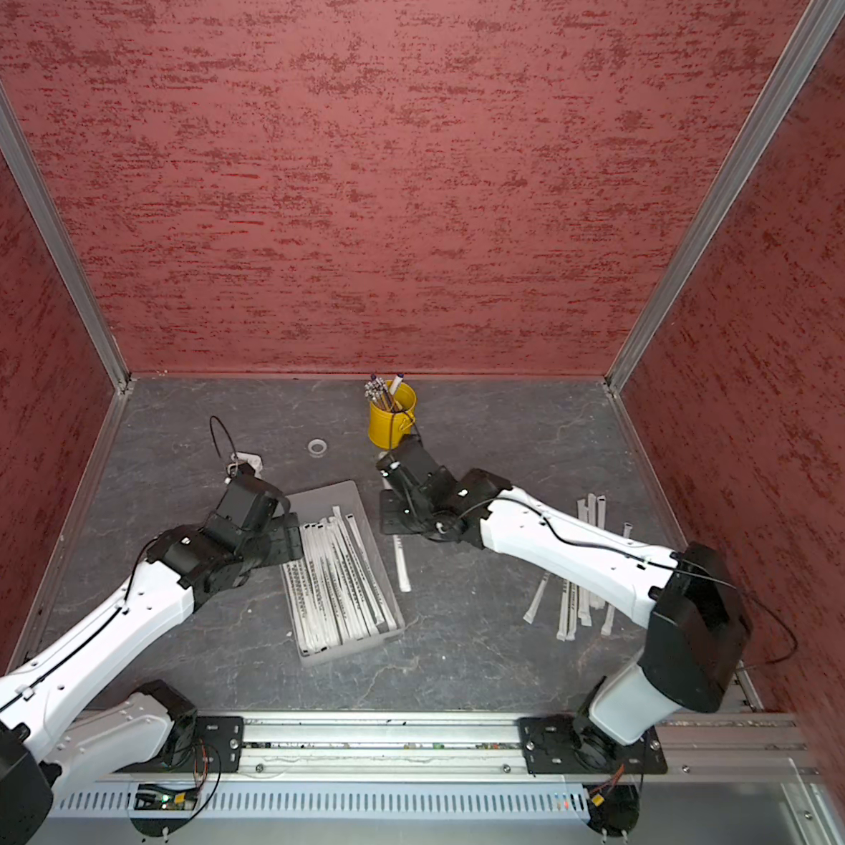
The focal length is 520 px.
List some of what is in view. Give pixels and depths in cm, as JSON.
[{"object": "aluminium base rail", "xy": [703, 745], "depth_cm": 77.3}, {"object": "perforated cable duct", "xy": [107, 805], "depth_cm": 71.4}]
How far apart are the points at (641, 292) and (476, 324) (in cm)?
33.9
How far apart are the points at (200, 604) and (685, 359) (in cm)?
101.6
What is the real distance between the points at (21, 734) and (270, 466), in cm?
69.9
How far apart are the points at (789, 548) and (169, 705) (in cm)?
92.2
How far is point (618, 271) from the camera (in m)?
1.053
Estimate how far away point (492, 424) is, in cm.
115.1
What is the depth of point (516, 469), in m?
1.075
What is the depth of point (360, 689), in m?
0.808
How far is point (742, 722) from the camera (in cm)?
78.9
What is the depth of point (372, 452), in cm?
109.8
